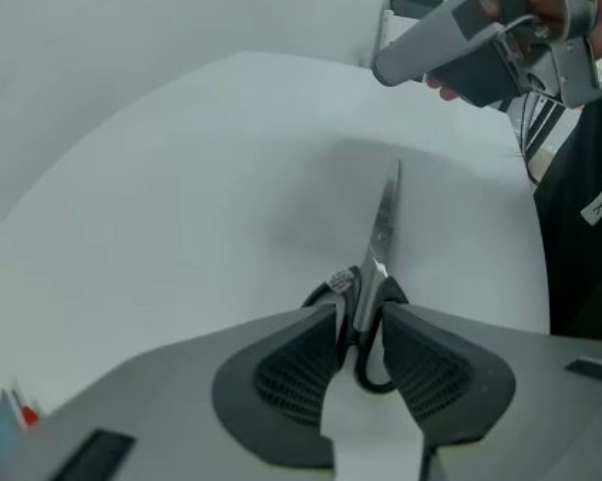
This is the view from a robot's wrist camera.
Determine the distance from the spot at pixel (454, 154) to the spot at pixel (254, 59). (in centimetres)
45 cm
If I'm looking through this camera, how far away is the spot at pixel (229, 19) in centimetres?
48 cm
Give the depth of the spot at pixel (528, 259) relative to the camera. (in centimetres)
12 cm
The spot at pixel (410, 272) is how far from the camera in centimetres?
13 cm
depth of the spot at pixel (481, 90)
(in centimetres)
10 cm
what's the real distance the spot at pixel (481, 90) to the spot at pixel (229, 19)
(in centimetres)
79 cm
What's the camera's distance to the spot at pixel (454, 154) in centimetres?
18 cm
